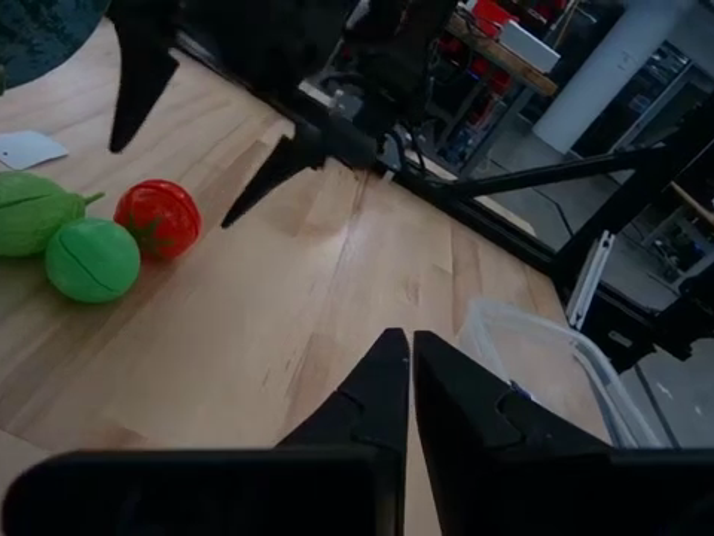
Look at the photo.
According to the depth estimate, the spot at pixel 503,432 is 61mm from the camera.
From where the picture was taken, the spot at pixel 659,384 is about 3058mm away.
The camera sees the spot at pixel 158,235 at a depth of 319mm.
